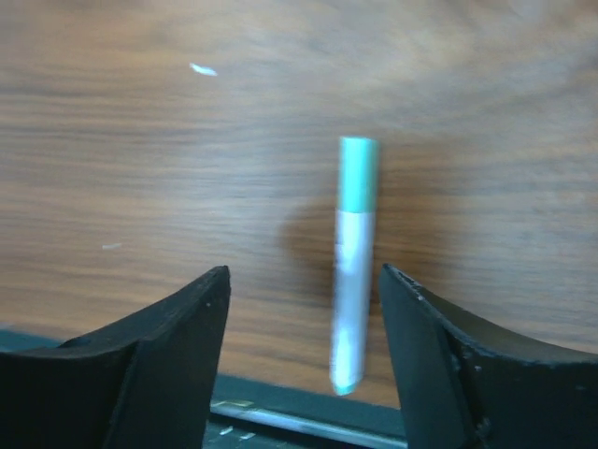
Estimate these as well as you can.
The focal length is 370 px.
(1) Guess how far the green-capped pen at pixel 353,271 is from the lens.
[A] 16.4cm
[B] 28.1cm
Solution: A
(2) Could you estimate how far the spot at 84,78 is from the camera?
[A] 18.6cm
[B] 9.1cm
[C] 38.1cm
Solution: A
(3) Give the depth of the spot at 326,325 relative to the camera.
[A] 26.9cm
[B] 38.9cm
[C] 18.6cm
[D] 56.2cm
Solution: C
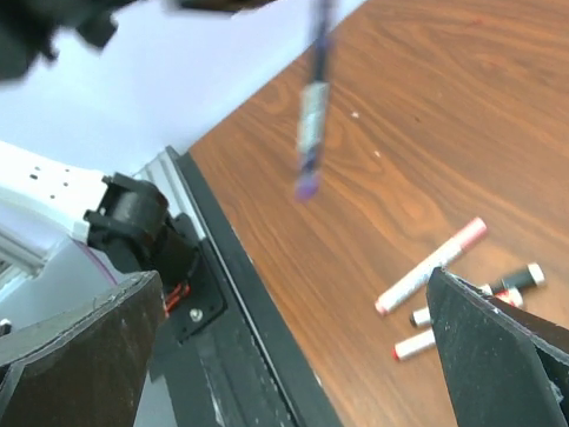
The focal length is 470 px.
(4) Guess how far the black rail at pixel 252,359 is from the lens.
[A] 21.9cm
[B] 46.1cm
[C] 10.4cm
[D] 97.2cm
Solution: B
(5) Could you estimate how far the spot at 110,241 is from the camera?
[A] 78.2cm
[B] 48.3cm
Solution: B
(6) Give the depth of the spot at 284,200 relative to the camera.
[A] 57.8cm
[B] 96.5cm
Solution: A
